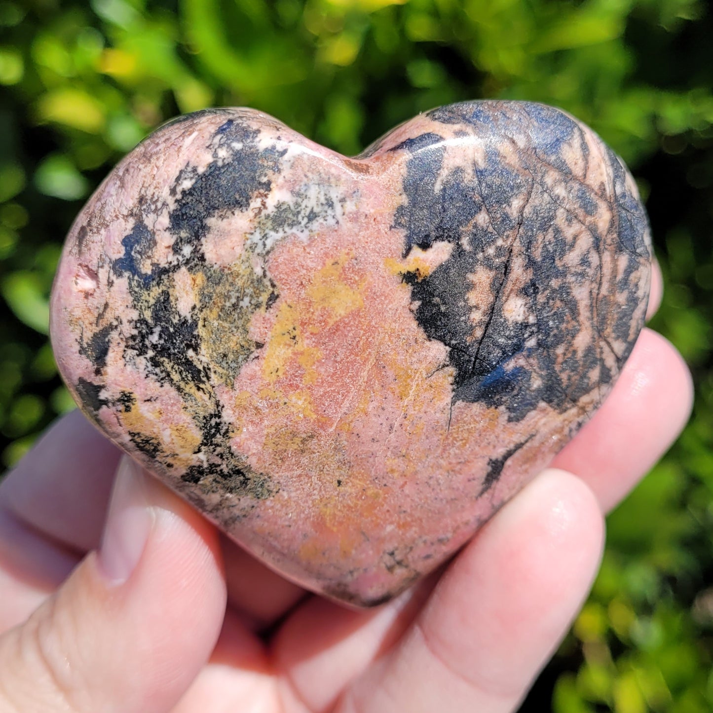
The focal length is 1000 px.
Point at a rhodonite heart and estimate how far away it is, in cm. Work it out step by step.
Location: (352, 323)
Opposite edges: (60, 366), (647, 281)
Size in the image = sqrt((647 - 60)**2 + (366 - 281)**2) = 593 px
Actual size ~ 7.1 cm
Depth = focal length * actual size / size in the image = 1000 * 7.1 / 593 = 12.0 cm
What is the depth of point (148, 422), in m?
0.116
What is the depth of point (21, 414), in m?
0.175
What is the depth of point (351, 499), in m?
0.124
